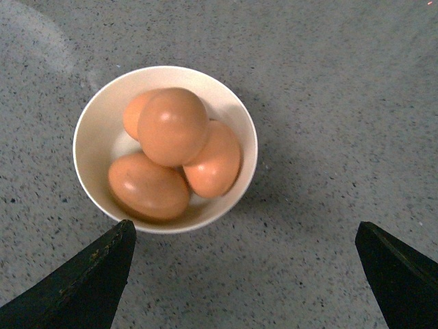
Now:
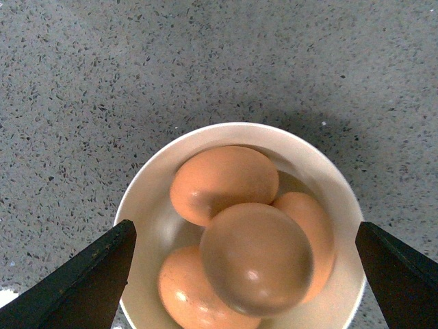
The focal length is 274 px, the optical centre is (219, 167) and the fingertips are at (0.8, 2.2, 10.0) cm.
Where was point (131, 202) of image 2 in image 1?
[89, 118]
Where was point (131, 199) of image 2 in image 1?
[89, 117]
